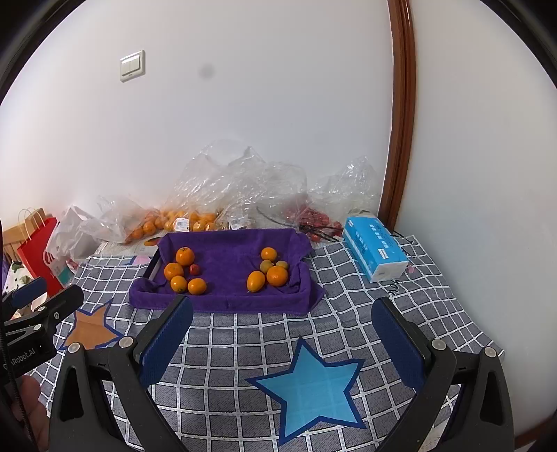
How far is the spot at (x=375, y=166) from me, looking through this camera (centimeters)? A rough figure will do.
around 62 cm
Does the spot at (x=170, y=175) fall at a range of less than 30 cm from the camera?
no
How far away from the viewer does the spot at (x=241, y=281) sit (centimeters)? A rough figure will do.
around 41 cm
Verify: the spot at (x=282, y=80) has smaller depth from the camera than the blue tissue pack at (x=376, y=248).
no
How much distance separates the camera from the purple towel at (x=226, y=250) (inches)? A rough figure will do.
around 19 in
